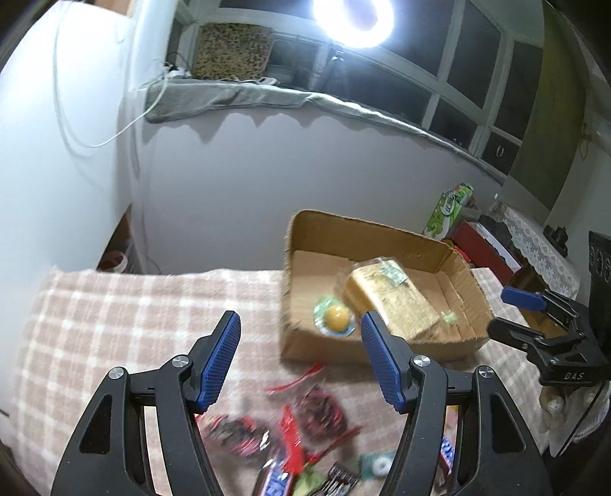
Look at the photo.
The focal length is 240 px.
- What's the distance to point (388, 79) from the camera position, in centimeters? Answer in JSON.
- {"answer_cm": 111.5}
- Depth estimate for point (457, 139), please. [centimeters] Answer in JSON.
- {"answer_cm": 150.6}
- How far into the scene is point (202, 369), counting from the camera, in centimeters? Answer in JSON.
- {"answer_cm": 7.0}
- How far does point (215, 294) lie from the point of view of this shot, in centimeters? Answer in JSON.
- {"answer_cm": 24.0}
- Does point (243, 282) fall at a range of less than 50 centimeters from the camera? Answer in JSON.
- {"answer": true}
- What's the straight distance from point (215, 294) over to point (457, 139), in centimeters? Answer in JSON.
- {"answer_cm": 215.9}
